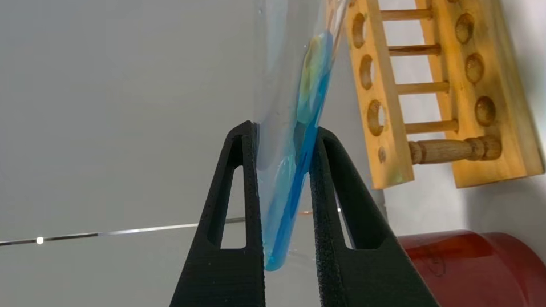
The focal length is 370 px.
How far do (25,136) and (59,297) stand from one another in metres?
0.181

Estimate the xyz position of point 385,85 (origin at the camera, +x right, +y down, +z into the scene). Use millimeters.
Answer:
(65, -40, 218)

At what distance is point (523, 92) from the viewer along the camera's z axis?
22.9cm

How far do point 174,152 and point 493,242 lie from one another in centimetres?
31.7

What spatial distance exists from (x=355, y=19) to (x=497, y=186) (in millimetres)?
149

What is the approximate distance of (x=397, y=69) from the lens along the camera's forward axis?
1.230 feet

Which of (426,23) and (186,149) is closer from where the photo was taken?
(426,23)

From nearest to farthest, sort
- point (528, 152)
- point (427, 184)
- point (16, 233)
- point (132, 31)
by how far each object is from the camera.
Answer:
1. point (528, 152)
2. point (427, 184)
3. point (16, 233)
4. point (132, 31)

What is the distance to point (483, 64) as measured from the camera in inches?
9.53

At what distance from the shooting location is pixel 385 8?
388 mm

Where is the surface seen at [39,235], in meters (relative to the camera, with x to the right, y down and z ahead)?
(-0.257, 0.091, 0.386)

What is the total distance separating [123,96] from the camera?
42.0 cm

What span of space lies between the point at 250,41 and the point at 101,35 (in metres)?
0.179

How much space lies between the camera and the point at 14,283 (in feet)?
1.232

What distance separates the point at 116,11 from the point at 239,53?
15.7 cm

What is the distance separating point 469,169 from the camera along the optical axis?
26.1 cm

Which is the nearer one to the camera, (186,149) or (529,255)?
(529,255)

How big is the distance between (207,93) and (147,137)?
0.088 m

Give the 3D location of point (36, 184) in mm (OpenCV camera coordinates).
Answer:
(-264, 34, 392)

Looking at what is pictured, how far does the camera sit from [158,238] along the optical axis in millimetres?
406

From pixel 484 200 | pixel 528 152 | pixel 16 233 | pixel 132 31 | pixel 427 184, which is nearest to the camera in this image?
pixel 528 152

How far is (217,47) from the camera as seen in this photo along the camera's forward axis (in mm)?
449

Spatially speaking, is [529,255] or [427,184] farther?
[427,184]
